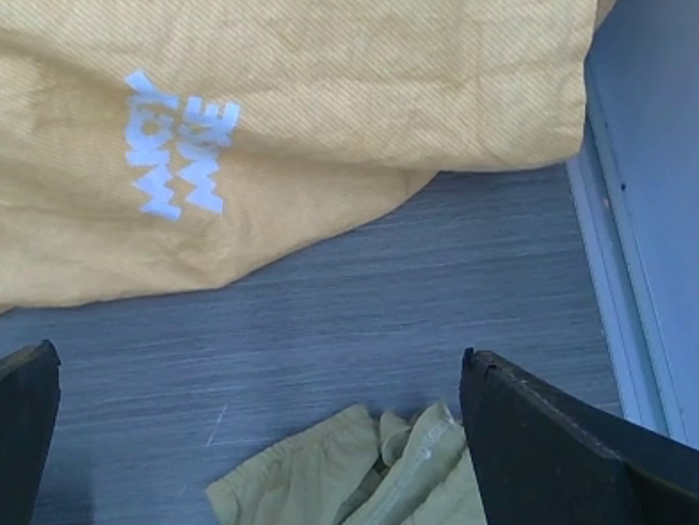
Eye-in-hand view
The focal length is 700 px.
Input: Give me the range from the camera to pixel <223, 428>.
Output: Somewhere near 40.4 centimeters.
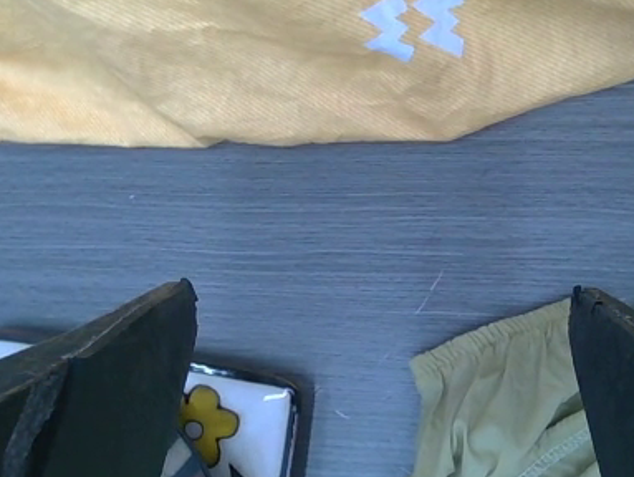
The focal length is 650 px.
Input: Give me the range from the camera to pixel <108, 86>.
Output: Somewhere near 39.2 centimeters.
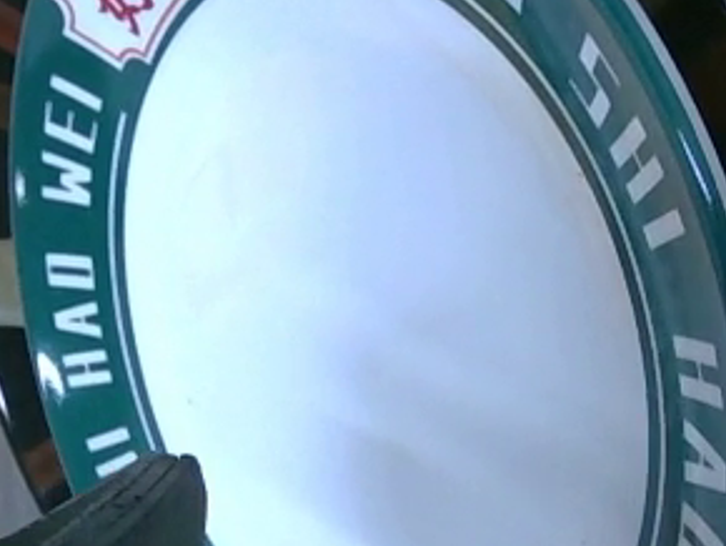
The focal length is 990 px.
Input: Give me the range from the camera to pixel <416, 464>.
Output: Somewhere near 19.0 centimeters.
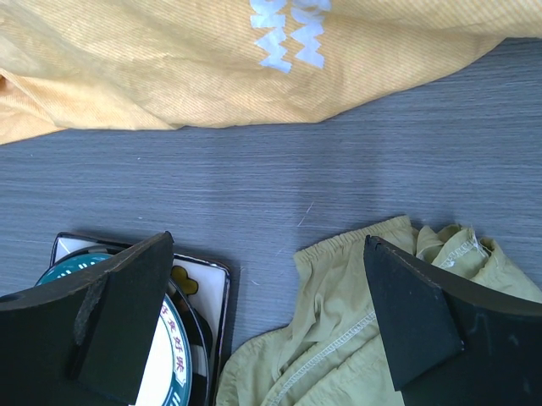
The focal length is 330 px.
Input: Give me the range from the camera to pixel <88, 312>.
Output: Somewhere near 8.2 centimeters.
